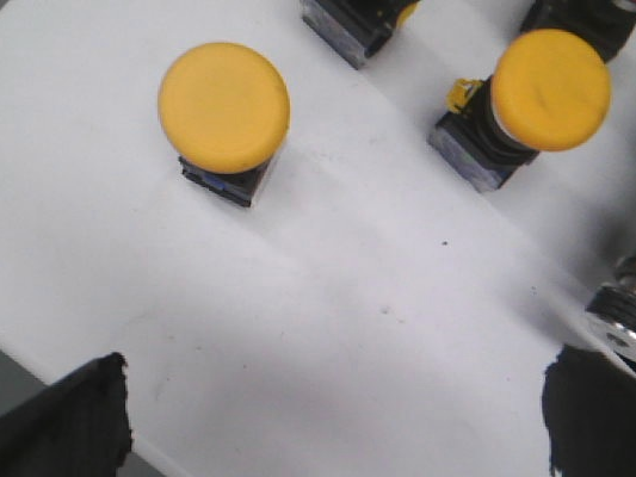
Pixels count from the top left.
**Question:** Looking at the yellow button @ [223, 95], how wide is it, in inches? Reply in plain English.
**Answer:** Approximately 1.5 inches.

**Question:** depth of the yellow button @ [223, 95]
Report lengths in inches. Reply in plain English.
**Answer:** The depth is 6.7 inches.

